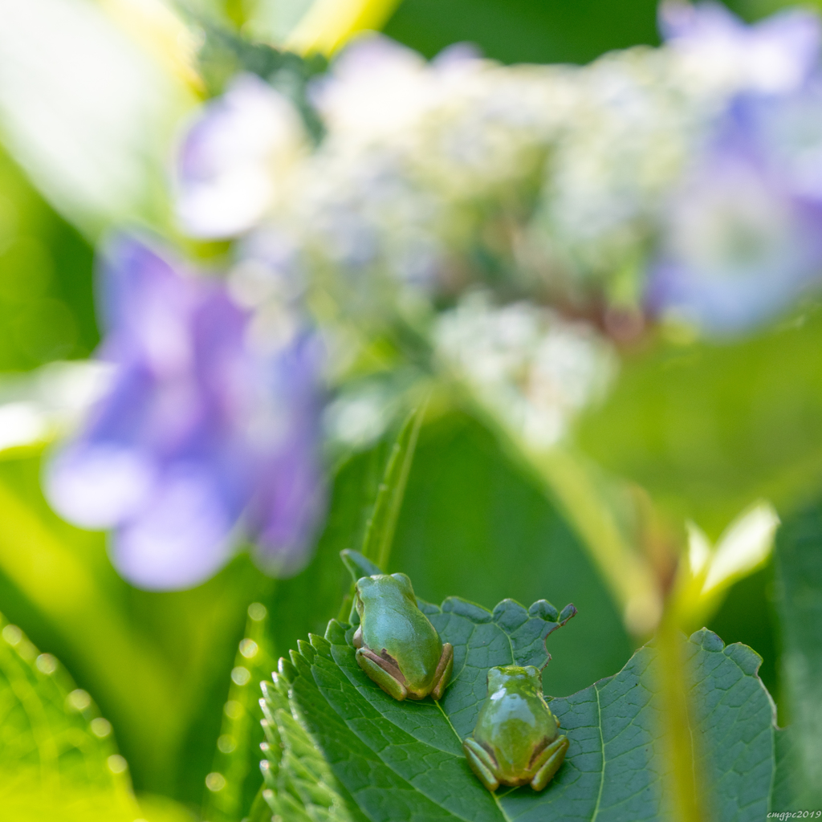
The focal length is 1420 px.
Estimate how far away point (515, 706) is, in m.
0.282
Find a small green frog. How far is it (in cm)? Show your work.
Location: (400, 640)
Edges: (367, 577), (436, 698)
Apparent span = √((436 − 367)² + (698 − 577)²) = 139 px
Physical span ≈ 3.0 cm
Depth = focal length × physical span / apparent span = 1420 × 3.0 / 139 = 30.6 cm
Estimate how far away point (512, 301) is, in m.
0.265
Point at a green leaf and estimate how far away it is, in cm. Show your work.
Location: (592, 721)
Edges: (283, 709), (773, 742)
Apparent span = √((773 − 283)² + (742 − 709)²) = 491 px
Physical span ≈ 10.0 cm
Depth = focal length × physical span / apparent span = 1420 × 10.0 / 491 = 28.9 cm
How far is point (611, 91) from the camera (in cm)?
28.1
